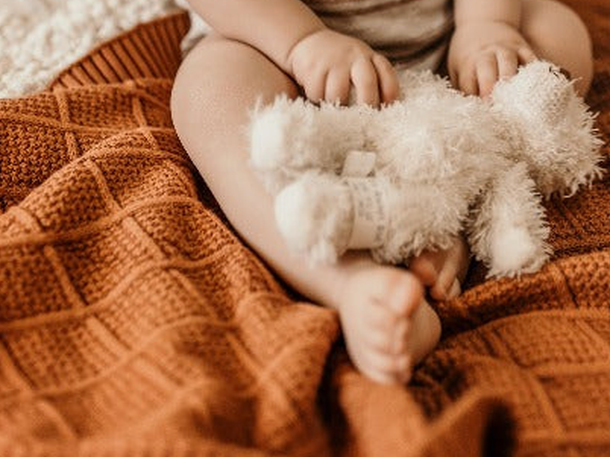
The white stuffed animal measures 0.115 metres across.
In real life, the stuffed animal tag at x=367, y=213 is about 0.044 metres long.
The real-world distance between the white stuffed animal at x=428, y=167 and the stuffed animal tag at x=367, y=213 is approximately 0.055 metres.
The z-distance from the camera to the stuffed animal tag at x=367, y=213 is 0.883 metres.
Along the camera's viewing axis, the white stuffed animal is 0.909 metres out.
